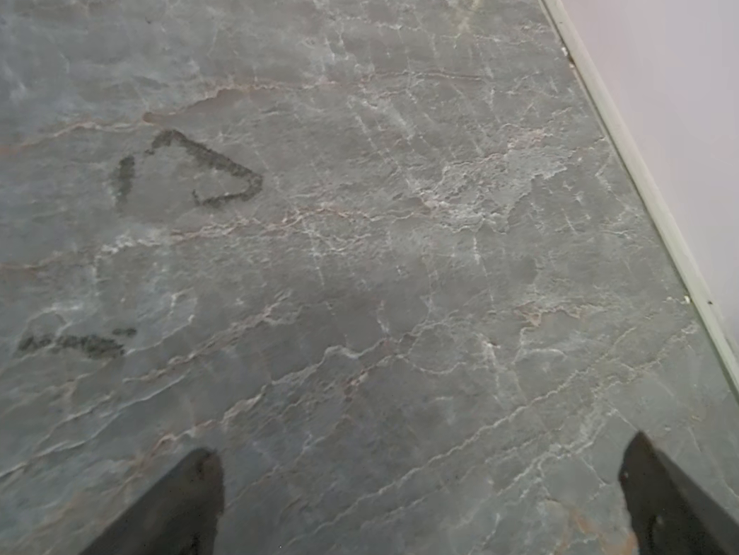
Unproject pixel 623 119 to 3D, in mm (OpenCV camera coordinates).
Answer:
(176, -102, 301)

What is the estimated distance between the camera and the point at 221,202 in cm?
18.2

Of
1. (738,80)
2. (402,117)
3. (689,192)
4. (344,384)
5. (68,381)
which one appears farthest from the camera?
(689,192)

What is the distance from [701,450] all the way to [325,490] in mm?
166

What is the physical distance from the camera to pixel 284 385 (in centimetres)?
16.7

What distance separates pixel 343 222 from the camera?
0.194 m

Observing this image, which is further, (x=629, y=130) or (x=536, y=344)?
(x=629, y=130)

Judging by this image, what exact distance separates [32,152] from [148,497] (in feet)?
0.446

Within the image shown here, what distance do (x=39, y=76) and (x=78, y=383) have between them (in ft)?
0.348

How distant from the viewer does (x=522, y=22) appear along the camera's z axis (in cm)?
28.5

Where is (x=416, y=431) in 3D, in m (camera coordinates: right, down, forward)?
(0.018, 0.049, 0.174)

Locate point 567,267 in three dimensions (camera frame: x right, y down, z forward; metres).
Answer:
(0.096, -0.005, 0.221)

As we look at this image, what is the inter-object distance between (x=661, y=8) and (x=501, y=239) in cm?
21.6

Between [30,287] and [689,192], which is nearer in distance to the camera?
[30,287]

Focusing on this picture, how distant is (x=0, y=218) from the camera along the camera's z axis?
0.526 ft

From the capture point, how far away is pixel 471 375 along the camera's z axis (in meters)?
0.187

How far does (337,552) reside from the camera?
0.510 feet

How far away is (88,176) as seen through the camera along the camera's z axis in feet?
0.564

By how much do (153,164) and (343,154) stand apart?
73 mm

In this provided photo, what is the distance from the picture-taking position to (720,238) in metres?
0.267

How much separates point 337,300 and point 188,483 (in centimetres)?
9.7

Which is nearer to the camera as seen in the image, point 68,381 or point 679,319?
point 68,381

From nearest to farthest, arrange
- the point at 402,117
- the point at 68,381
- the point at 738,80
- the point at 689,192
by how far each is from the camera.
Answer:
the point at 68,381, the point at 402,117, the point at 738,80, the point at 689,192
